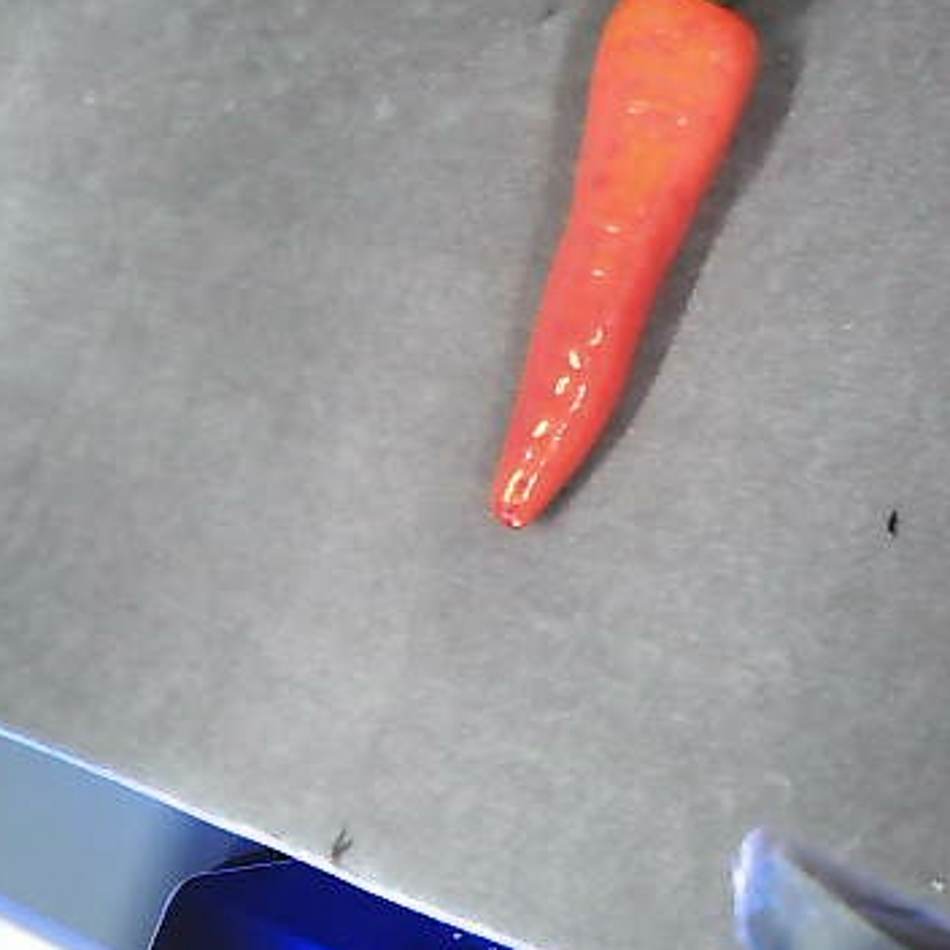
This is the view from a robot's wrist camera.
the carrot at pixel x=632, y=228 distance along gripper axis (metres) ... 0.206
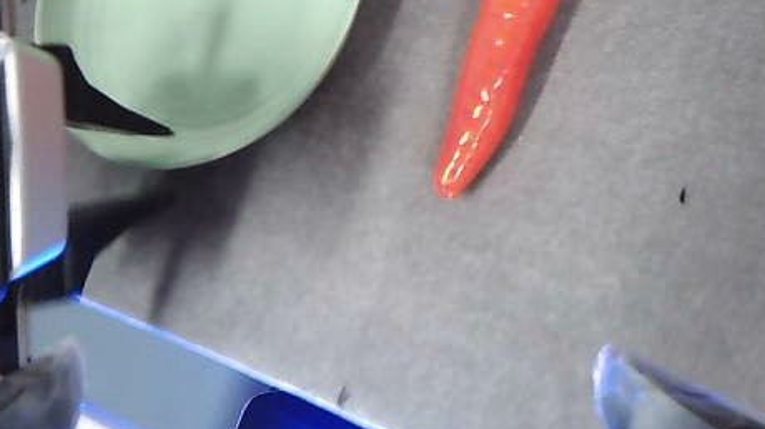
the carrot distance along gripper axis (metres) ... 0.201
